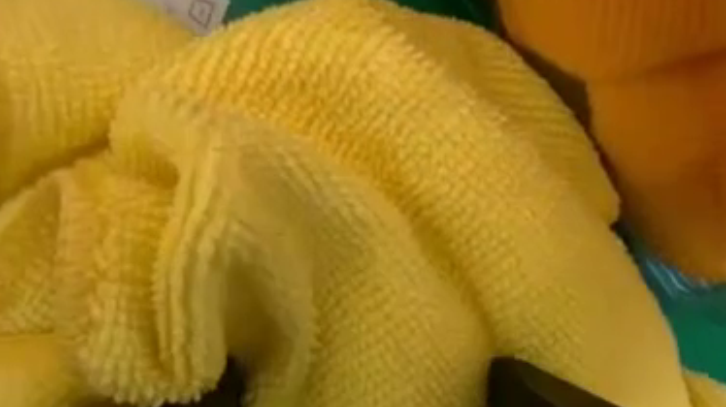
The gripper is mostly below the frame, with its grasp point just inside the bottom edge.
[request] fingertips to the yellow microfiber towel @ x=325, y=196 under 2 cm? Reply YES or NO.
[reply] NO.
